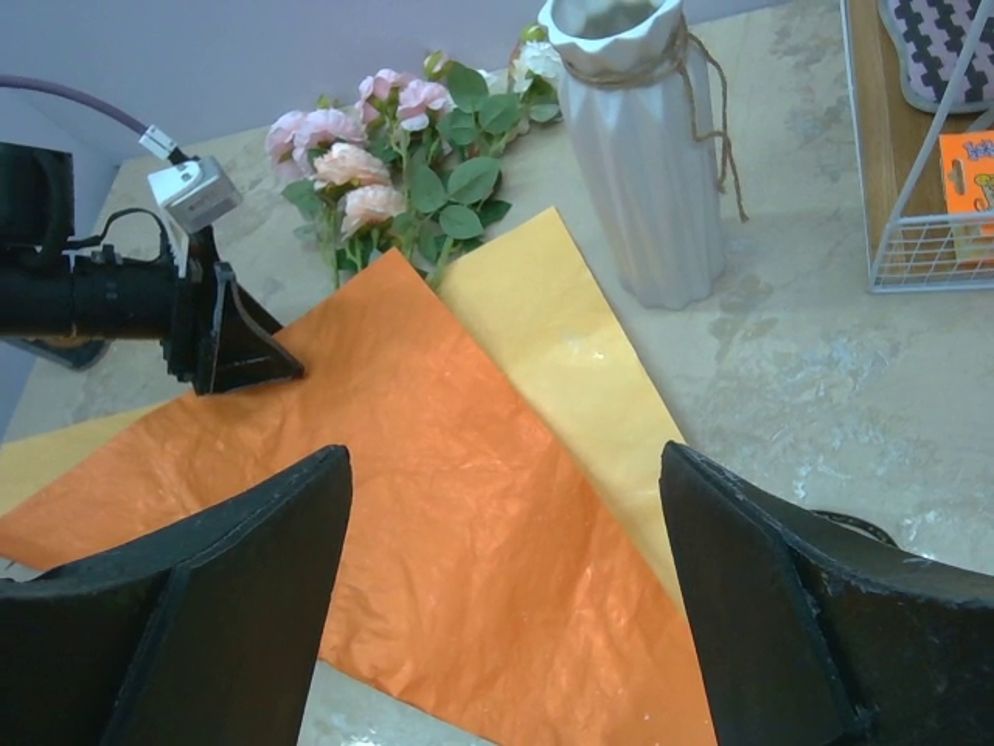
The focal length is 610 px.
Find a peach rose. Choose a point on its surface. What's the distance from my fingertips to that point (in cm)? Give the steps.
Where the fingertips would meet: at (503, 456), depth ≈ 14.9 cm
Peach rose: at (375, 202), depth ≈ 55.8 cm
Forward = object depth − fingertip depth = 55.8 − 14.9 = 40.9 cm
Right of the fingertips ≈ -12.2 cm
Down from the fingertips ≈ -18.2 cm
Total distance = √(forward² + right² + down²) = √(40.9² + (-12.2)² + (-18.2)²) = 46.4 cm
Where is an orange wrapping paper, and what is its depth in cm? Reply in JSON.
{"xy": [499, 605], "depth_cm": 41.7}
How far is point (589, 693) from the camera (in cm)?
38.5
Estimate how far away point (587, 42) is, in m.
0.276
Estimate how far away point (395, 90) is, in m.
0.616
